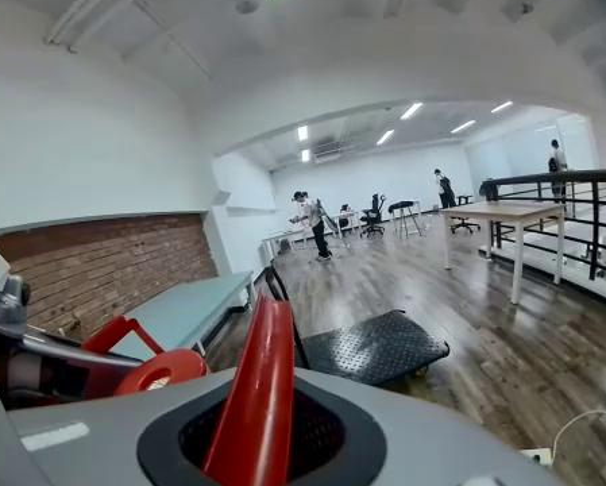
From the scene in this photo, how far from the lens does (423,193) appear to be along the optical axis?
666.0 centimetres

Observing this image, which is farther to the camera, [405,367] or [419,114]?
[419,114]

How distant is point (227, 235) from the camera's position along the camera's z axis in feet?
8.20

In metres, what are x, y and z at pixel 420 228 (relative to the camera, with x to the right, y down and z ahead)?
(2.922, -0.395, 4.883)

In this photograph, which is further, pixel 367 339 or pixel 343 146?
pixel 343 146

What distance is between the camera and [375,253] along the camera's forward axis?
386.4 centimetres

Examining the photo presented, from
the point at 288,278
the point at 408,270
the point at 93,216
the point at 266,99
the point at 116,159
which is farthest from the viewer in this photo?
the point at 288,278

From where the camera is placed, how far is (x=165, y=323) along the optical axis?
2.390ft

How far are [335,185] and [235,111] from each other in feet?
16.60

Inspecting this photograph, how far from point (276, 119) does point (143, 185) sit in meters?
1.64

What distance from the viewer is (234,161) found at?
3.81 metres

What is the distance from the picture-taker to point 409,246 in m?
3.77

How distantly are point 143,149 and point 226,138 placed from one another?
1102 mm

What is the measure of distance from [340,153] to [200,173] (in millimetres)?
5595

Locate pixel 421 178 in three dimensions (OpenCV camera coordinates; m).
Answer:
(4.073, -2.221, 6.613)

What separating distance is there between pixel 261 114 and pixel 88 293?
2455 mm

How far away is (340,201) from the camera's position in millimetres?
6971

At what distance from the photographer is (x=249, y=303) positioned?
2.52 meters

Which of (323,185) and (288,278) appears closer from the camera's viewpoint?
(288,278)

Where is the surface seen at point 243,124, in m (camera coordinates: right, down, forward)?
(-0.664, -1.448, 2.239)

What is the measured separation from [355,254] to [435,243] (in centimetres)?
151.6

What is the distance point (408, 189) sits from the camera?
6.70 meters

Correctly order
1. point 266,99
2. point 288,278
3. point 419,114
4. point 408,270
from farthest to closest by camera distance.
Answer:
point 419,114, point 288,278, point 408,270, point 266,99
